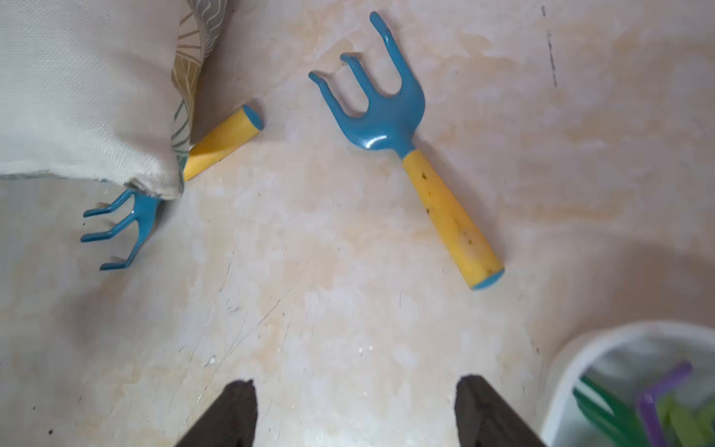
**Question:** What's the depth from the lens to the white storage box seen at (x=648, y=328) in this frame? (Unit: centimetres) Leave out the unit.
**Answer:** 14.9

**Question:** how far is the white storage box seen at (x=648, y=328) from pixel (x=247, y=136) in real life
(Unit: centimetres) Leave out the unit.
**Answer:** 29.9

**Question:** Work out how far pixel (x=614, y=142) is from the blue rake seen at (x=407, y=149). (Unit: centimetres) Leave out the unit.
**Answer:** 13.8

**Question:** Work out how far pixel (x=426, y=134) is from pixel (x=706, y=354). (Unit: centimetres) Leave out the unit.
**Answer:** 19.4

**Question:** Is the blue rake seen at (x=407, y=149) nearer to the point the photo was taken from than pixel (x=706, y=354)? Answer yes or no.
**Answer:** No

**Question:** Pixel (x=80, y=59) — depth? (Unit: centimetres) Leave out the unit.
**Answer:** 19.9

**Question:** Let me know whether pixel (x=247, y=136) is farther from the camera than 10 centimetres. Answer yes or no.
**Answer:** Yes

